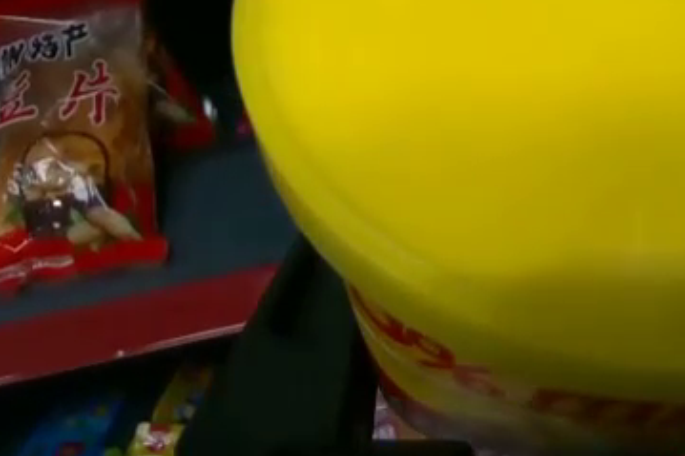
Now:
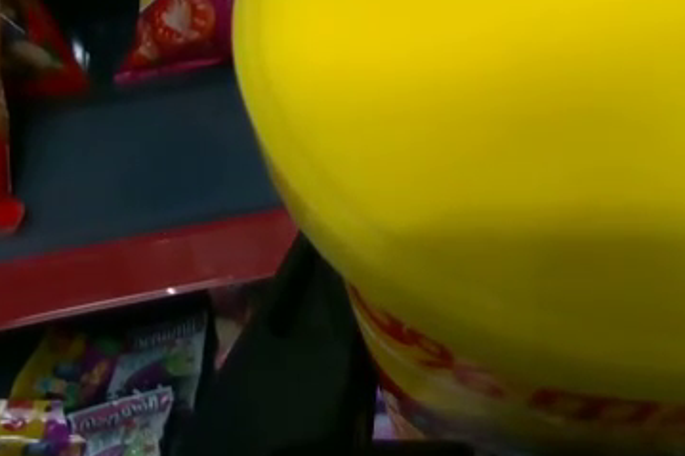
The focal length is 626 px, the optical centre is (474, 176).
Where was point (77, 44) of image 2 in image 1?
[206, 101]
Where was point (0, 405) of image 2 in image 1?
[144, 428]
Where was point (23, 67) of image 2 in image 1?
[163, 122]
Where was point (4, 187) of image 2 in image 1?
[153, 226]
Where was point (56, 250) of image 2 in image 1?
[194, 280]
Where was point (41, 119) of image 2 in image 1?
[179, 167]
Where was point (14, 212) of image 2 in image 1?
[160, 247]
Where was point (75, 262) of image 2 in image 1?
[210, 290]
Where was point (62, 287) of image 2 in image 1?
[199, 312]
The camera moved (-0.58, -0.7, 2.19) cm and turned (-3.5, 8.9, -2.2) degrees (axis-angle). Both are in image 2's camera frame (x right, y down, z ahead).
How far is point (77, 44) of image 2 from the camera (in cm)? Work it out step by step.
Same point in image 1: (206, 101)
Lens distortion: small
With the camera's turn undone = (206, 101) rotated by (3.5, -8.9, 2.2) degrees = (82, 40)
Parallax in x = 82 - 77 = 5 px, too small to triangulate
Estimated depth ≈ 49.5 cm
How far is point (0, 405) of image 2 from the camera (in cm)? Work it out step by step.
Same point in image 1: (144, 428)
Lens distortion: small
With the camera's turn undone = (144, 428) rotated by (3.5, -8.9, 2.2) degrees = (7, 392)
Parallax in y = 392 - 405 = -13 px
Pixels from centre = 392 - 176 = 216 px
Depth = (focal length * move down - pixels from centre * move ahead) / parallax = (626 * (-0.7) - 216 * 2.19) / (-13) = (-438.2 - 473.04) / (-13) = -911.24 / (-13) = 70.1 cm
